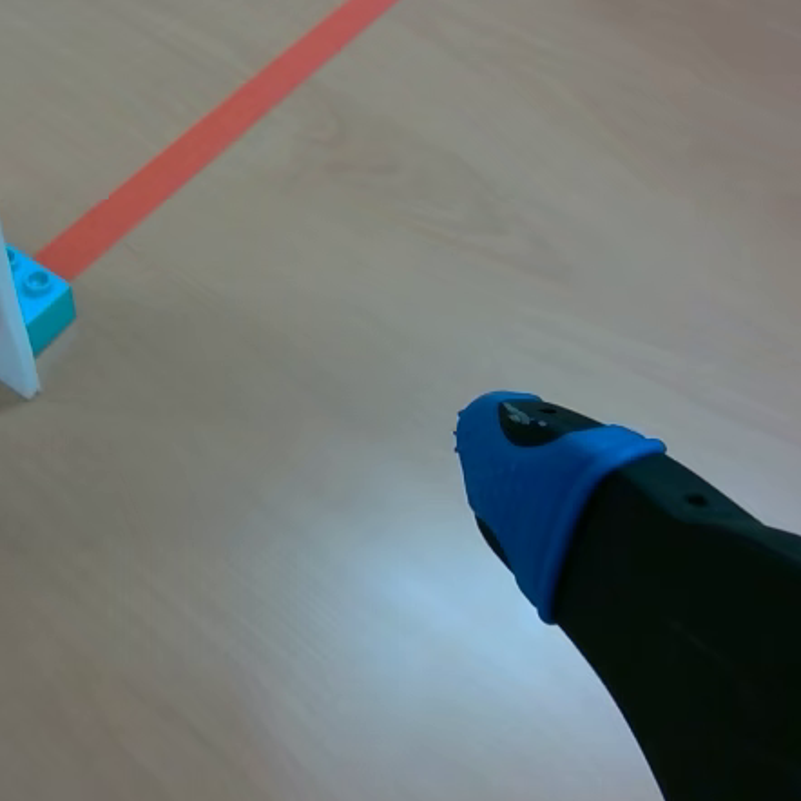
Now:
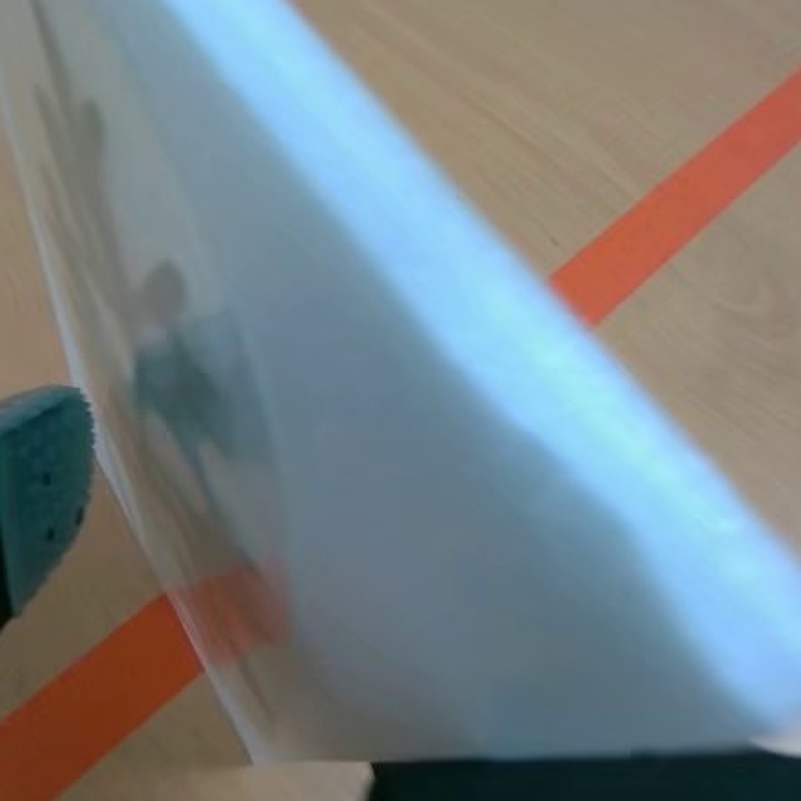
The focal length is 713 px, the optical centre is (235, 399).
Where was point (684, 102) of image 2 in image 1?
[289, 12]
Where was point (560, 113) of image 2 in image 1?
[202, 28]
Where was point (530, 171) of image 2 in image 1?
[177, 68]
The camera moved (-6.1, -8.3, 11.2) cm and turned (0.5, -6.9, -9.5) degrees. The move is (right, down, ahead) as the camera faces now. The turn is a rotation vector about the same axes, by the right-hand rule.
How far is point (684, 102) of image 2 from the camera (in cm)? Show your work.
In image 1: (289, 12)
Lens distortion: small
Corrected for the turn = (289, 12) rotated by (-0.5, 6.9, 9.5) degrees = (440, 33)
Shift in x = 440 - 684 = -244 px
Pixels from centre = 440 - 235 = 205 px
Depth = (focal length × move right - pixels from centre × move ahead) / shift = (713 × (-6.1) - 205 × 11.2) / (-244) = (-4349.3 - 2296) / (-244) = -6645.3 / (-244) = 27.2 cm
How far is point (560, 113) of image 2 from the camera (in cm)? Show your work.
In image 1: (202, 28)
Lens distortion: small
Corrected for the turn = (202, 28) rotated by (-0.5, 6.9, 9.5) degrees = (349, 40)
Shift in x = 349 - 560 = -211 px
Pixels from centre = 349 - 235 = 114 px
Depth = (focal length × move right - pixels from centre × move ahead) / shift = (713 × (-6.1) - 114 × 11.2) / (-211) = (-4349.3 - 1276.8) / (-211) = -5626.1 / (-211) = 26.7 cm
